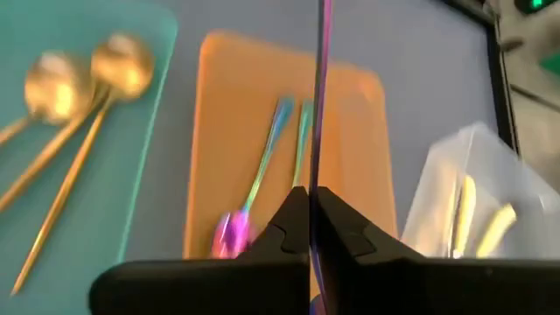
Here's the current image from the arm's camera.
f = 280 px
The scene depth at point (293, 130) is 31.1 centimetres.
Point (278, 16) is at a depth of 34.2 centimetres.
A straight line from point (143, 226) to point (306, 164) would be 16.7 centimetres long.
The distance between the lens and point (180, 48) is 28.1 centimetres.
Looking at point (143, 226) and point (306, 164), the one further back is point (306, 164).
Checking point (318, 217) against point (472, 263), the farther from the camera turns out to be point (318, 217).
